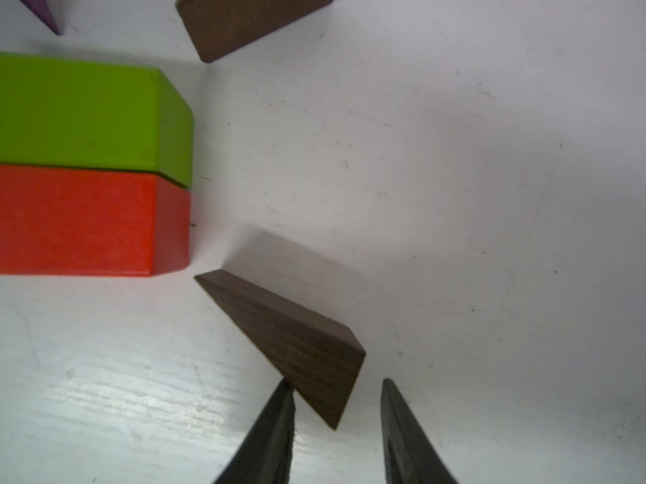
What's the remaining forward stroke to the red block @ 26,219? (Unit: cm)
0.8 cm
which way to nudge the arm for the green block @ 28,109, left or right
left
Range to the green block @ 28,109? (Unit: cm)
7.7 cm
Need to align with the red block @ 26,219: what's my horizontal and vertical correction? (Unit: cm)
8.7 cm left and 5.8 cm up
